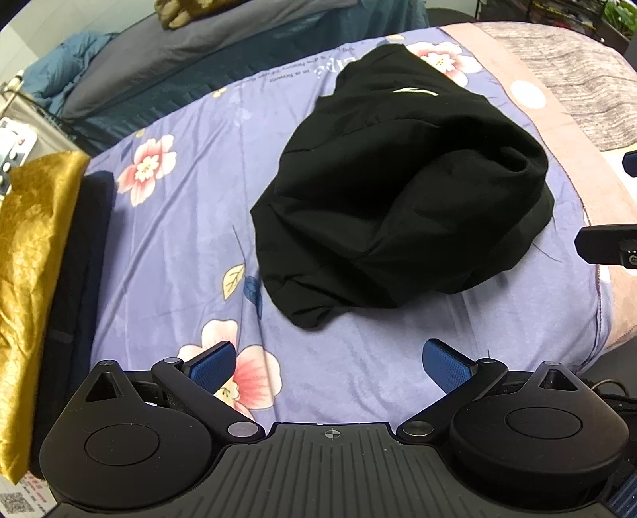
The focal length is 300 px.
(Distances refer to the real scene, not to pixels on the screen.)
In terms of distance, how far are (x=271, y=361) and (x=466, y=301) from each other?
23.3 cm

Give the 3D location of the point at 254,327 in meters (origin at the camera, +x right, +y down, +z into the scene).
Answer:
(-0.085, 0.068, 0.332)

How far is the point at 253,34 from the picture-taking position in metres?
0.665

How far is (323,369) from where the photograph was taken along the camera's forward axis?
0.318m

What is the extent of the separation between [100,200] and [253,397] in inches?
15.97

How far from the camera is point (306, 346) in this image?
1.079 ft

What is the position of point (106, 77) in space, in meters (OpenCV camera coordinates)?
(-0.897, -0.772, 0.760)

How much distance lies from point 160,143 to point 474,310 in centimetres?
61.0

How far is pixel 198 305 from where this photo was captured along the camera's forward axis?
367 mm

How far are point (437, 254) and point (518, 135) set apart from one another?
88mm

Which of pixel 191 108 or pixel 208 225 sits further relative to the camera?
pixel 191 108

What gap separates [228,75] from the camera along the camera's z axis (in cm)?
81.7

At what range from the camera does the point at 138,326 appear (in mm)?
372

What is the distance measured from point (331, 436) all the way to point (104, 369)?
0.080 metres

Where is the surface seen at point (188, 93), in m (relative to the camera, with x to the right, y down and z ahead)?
(-0.517, -0.645, 0.876)

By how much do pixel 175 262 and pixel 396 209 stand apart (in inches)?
13.40

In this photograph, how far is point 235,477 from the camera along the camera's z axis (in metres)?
0.045

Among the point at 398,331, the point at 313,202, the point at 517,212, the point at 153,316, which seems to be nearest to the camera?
the point at 517,212

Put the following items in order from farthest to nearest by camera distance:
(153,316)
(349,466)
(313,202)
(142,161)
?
(142,161) > (153,316) > (313,202) > (349,466)

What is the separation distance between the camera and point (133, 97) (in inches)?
33.02

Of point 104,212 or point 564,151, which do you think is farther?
point 104,212

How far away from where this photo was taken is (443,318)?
312 millimetres

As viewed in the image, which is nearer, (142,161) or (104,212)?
(104,212)
